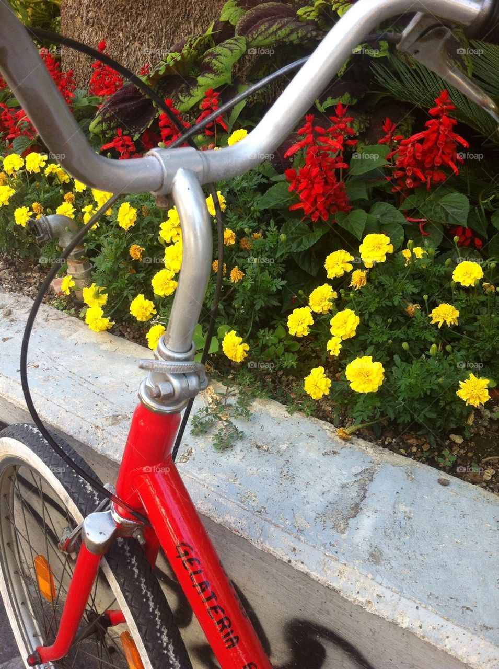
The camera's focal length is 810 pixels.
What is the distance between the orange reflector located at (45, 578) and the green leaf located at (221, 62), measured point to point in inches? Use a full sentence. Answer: Measured point to point, the orange reflector located at (45, 578) and the green leaf located at (221, 62) are 28.9 inches apart.
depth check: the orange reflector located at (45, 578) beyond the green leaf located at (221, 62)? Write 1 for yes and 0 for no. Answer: 0
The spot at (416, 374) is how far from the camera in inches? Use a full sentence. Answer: From the viewpoint of this photo, the spot at (416, 374) is 35.2 inches away.
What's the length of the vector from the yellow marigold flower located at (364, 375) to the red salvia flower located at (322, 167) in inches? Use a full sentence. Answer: The straight-line distance between the yellow marigold flower located at (364, 375) and the red salvia flower located at (322, 167) is 10.4 inches.
